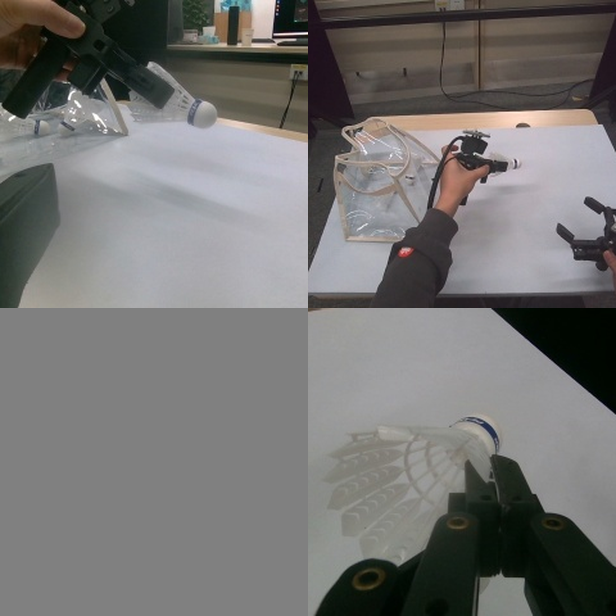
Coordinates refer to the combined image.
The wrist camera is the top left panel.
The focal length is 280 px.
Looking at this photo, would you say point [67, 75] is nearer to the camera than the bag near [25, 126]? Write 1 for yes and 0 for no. 1
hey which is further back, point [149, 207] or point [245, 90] point [245, 90]
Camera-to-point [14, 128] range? 39.9 cm
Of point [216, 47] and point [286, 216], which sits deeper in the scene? point [216, 47]
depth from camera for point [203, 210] 26.8 cm
